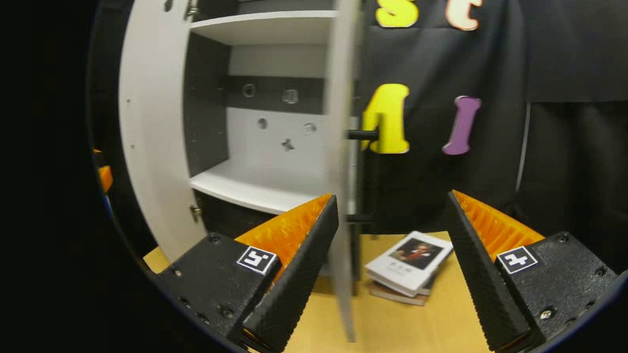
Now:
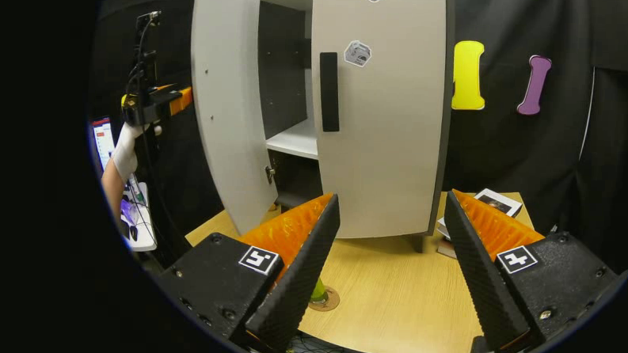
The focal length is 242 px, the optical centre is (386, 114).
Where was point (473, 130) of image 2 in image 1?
[397, 173]
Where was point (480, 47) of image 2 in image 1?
[404, 89]
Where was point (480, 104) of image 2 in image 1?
[403, 147]
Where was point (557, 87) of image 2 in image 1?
[488, 125]
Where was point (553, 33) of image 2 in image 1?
[484, 72]
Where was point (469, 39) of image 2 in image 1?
[393, 82]
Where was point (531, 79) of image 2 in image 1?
[458, 120]
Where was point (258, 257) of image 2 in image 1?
on the gripper
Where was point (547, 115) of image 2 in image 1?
[477, 154]
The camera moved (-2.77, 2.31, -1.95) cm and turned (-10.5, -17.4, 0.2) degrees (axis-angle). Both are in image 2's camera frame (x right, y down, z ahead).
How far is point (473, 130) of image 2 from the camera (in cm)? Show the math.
In image 1: (397, 173)
Lens distortion: too large to triangulate
Depth by eye: about 97.3 cm
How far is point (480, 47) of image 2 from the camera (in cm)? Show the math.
In image 1: (404, 89)
Lens distortion: too large to triangulate
Depth by eye: about 87.9 cm
